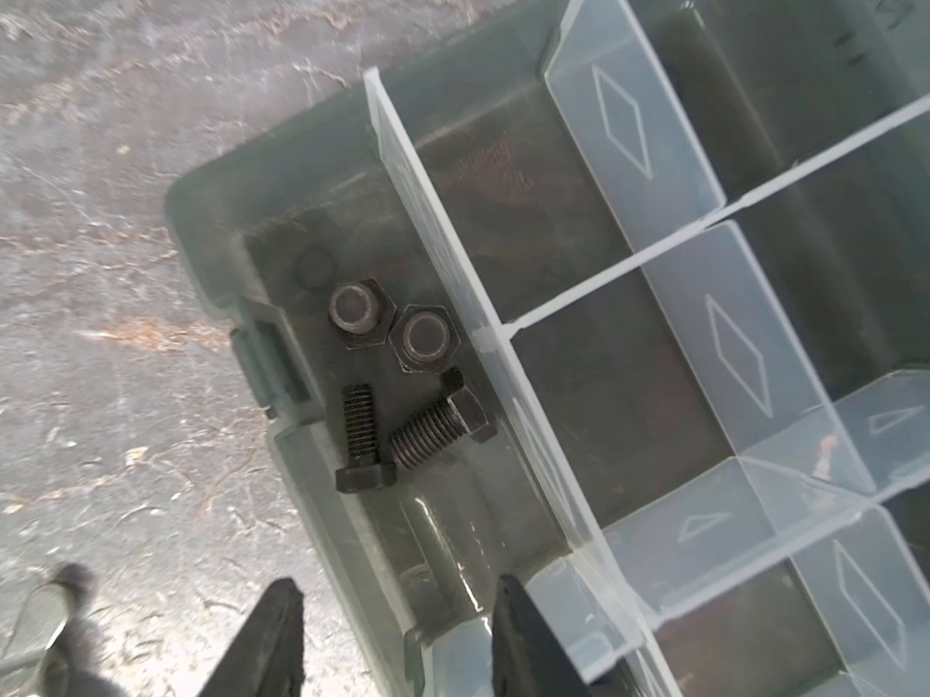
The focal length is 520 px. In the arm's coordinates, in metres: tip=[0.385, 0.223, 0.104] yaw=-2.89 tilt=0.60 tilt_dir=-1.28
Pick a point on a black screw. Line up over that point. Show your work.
Black screw: at (365, 472)
Where the gripper would land: (399, 511)
Error right in the picture ≈ -0.011 m
Error up in the picture ≈ 0.015 m
Picture right, in the arm's axes = (cos(yaw), sin(yaw)) = (cos(-2.89), sin(-2.89)) = (-0.969, -0.249)
Picture up, in the arm's axes = (-sin(yaw), cos(yaw)) = (0.249, -0.969)
Move = error right · picture right + error up · picture up = -0.011 · (-0.969, -0.249) + 0.015 · (0.249, -0.969) = (0.014, -0.012) m
Goal = tip + move = (0.385, 0.223) + (0.014, -0.012) = (0.399, 0.211) m
Distance to move = √(0.014² + (-0.012)²) = 0.018 m
Already lined up (within 0.02 m)? 0.018 < 0.02, so yes
